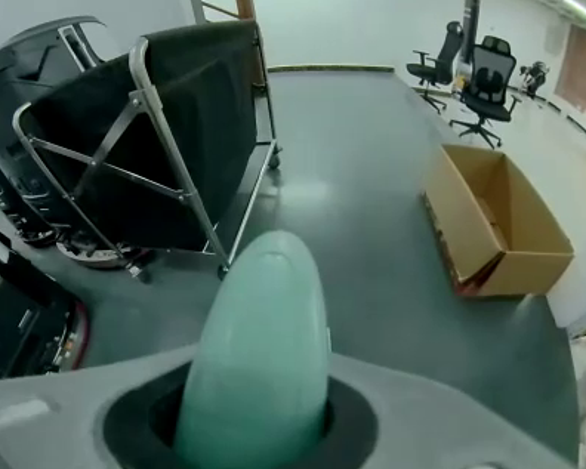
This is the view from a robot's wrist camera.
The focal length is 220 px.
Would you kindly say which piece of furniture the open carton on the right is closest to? The open carton is closest to a black office chair, which stands behind it.
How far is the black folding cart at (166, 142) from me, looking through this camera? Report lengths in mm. Somewhere near 336 mm.
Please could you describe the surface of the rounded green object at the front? It looks smooth and plain, with a faint oval outline near its tip.
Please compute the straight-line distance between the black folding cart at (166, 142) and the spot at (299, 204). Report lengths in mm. Around 827 mm.
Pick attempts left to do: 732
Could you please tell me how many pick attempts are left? 732 pick attempts
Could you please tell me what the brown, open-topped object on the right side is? A cardboard box
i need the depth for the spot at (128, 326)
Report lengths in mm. I'd say 714 mm.
